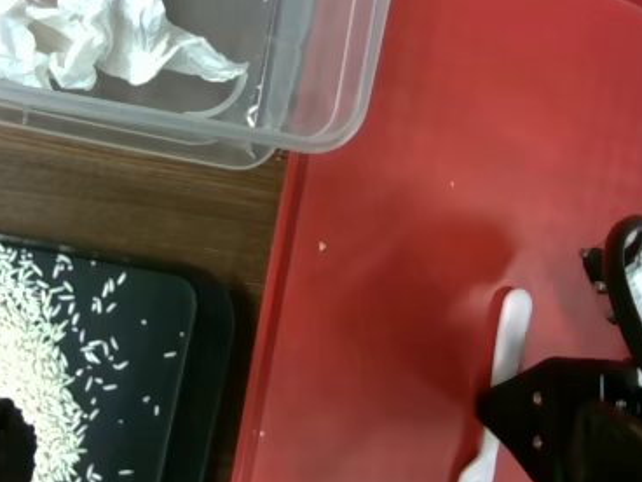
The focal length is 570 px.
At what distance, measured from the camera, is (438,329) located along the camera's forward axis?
336 millimetres

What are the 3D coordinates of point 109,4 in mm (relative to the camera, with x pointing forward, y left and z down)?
(207, 80, -89)

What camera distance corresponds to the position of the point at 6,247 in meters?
0.25

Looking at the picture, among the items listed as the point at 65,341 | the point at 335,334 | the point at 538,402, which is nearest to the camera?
the point at 65,341

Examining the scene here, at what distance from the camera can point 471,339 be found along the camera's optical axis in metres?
0.35

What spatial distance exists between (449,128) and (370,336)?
0.13 meters

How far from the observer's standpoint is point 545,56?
350 mm

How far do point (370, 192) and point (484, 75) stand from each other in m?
0.10

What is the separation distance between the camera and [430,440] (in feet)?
1.11

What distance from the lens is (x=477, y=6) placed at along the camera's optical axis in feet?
1.08

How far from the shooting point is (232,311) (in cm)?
28.9

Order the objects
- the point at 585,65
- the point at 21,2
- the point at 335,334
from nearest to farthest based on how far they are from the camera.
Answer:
1. the point at 21,2
2. the point at 335,334
3. the point at 585,65

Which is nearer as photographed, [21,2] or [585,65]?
[21,2]

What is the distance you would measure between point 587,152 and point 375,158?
15.3 cm

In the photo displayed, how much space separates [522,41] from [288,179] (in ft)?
0.57

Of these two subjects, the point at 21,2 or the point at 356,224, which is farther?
the point at 356,224

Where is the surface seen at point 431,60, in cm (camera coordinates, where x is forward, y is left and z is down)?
(32.1, -6.3, -10.2)

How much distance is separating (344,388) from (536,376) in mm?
100

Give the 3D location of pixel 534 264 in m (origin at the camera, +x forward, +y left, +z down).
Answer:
(0.360, -0.134, 0.015)

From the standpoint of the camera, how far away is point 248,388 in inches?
11.42

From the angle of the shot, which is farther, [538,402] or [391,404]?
[391,404]

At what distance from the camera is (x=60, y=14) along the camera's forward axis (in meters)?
0.20

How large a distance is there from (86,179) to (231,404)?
133 millimetres
